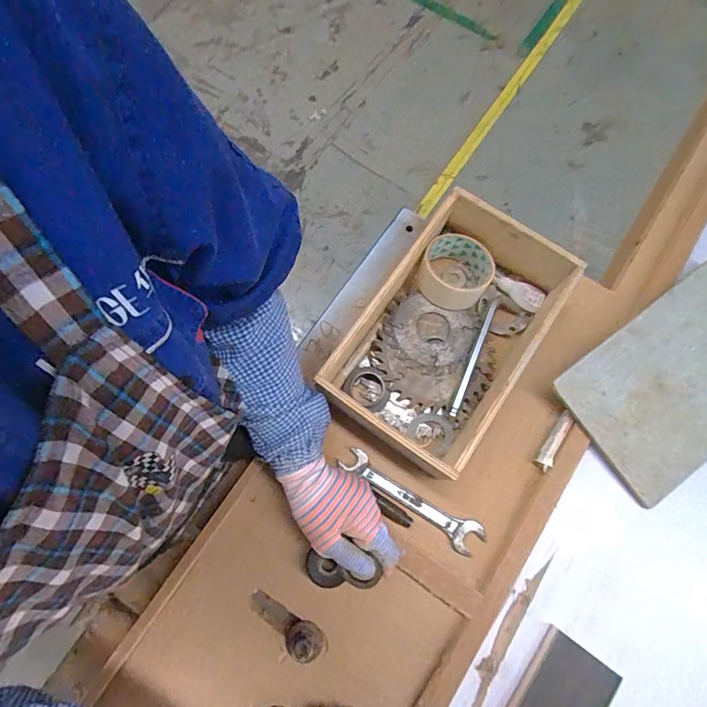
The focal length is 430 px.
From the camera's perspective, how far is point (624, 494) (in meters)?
0.48

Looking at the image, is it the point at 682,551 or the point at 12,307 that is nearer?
the point at 12,307

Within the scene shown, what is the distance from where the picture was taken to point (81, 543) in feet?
0.76

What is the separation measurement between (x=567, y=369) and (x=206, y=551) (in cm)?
45.1

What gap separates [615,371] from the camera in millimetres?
496

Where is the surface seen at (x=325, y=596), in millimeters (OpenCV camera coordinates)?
(-30, 260, 464)

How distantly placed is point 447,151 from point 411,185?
0.15 metres

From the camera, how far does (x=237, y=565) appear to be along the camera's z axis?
1.553 ft

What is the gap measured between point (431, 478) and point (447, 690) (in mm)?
202

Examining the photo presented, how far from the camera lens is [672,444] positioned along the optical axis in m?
0.48

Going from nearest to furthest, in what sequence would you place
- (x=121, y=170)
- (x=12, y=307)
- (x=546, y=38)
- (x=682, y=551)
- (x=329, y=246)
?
(x=12, y=307) < (x=121, y=170) < (x=682, y=551) < (x=329, y=246) < (x=546, y=38)

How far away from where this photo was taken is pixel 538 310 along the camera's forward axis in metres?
0.53

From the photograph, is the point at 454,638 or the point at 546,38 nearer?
the point at 454,638

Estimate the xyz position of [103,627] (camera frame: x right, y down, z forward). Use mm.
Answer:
(-271, 298, 473)

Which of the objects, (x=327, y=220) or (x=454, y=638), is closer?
(x=454, y=638)

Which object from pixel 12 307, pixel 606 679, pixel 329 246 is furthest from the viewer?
pixel 329 246

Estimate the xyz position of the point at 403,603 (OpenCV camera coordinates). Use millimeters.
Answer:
(53, 266, 461)

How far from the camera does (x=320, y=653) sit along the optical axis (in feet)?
1.48

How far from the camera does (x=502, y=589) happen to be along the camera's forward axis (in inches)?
18.02

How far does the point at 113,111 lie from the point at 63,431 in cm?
15.1

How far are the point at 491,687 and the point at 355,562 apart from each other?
19.3 cm

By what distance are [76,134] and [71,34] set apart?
0.128 ft

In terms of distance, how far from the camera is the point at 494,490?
49.4cm
